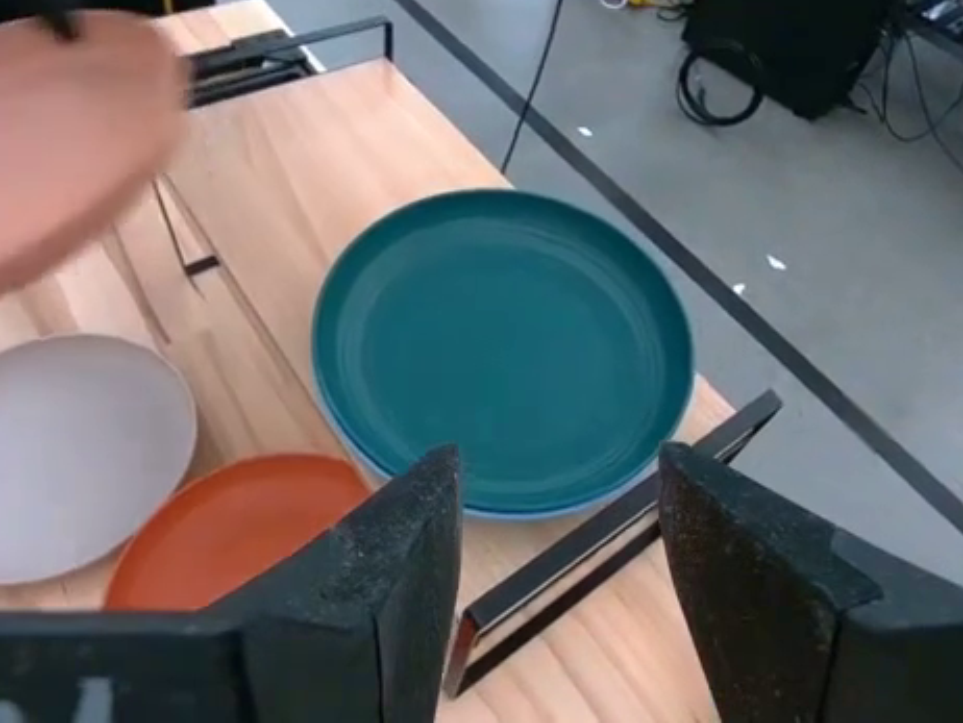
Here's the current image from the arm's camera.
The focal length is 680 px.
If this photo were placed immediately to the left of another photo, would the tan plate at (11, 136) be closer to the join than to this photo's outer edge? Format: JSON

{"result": "no"}

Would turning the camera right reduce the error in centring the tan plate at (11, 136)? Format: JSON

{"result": "no"}

